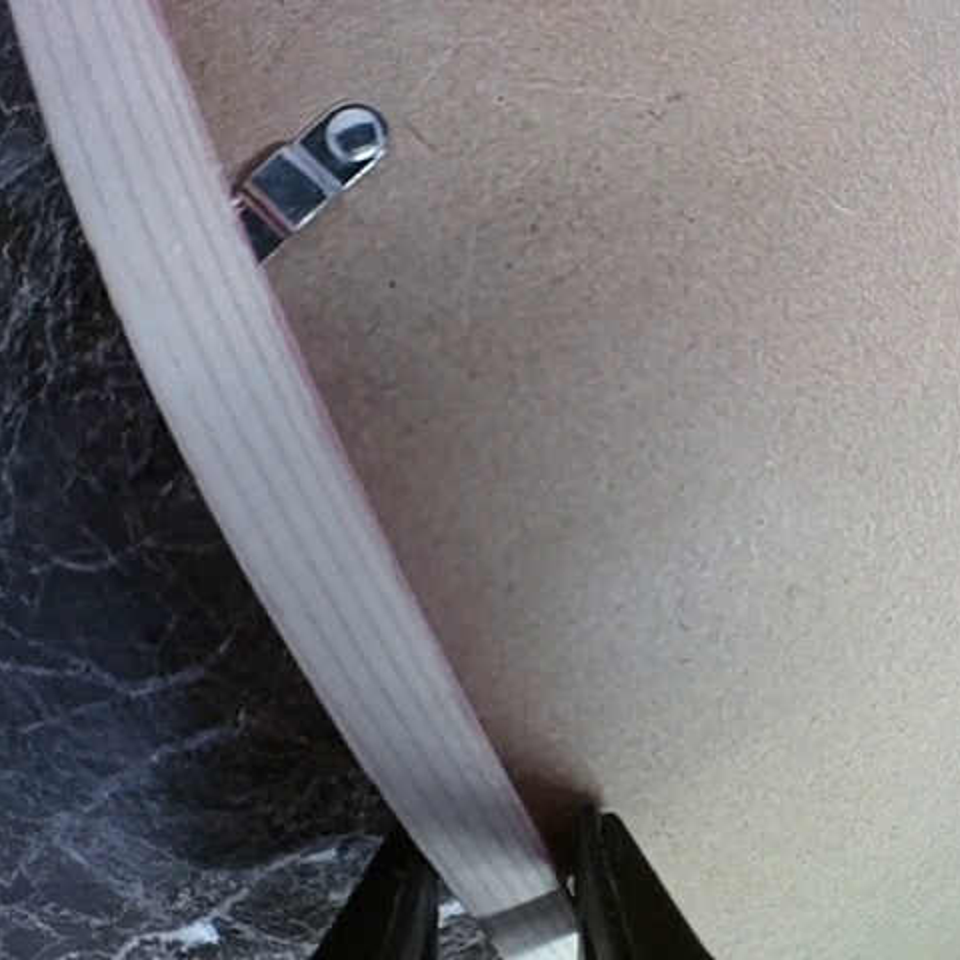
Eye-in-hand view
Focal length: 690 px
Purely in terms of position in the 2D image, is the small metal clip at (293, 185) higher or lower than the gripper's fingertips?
higher
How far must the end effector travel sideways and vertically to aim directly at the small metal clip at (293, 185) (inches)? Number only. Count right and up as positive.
[-1.0, 3.5]
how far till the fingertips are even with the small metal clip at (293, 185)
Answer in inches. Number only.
0.8
